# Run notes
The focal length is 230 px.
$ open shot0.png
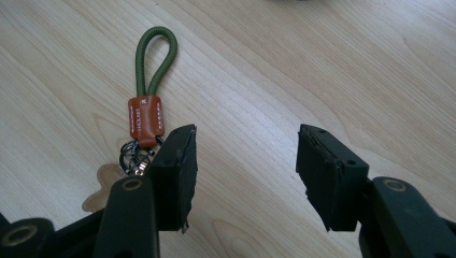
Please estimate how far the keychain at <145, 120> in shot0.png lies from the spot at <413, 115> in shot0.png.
22.1 cm
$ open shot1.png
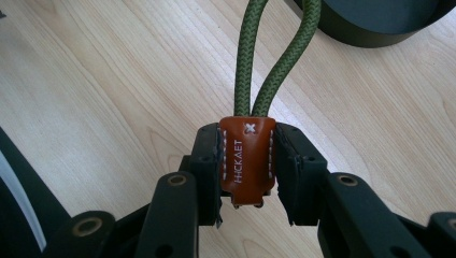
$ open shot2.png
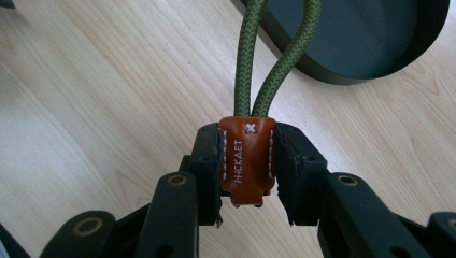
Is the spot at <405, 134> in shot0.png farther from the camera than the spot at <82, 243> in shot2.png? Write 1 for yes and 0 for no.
1
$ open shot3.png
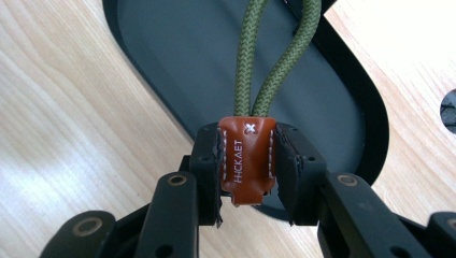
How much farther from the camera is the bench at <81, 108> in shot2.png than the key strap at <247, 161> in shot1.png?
10.9 cm
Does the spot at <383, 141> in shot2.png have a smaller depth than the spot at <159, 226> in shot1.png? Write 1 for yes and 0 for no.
0
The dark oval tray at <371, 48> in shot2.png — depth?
22.1 cm
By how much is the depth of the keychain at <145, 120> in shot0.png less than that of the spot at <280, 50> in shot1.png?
4.0 cm
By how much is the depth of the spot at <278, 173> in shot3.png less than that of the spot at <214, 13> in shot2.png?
12.1 cm
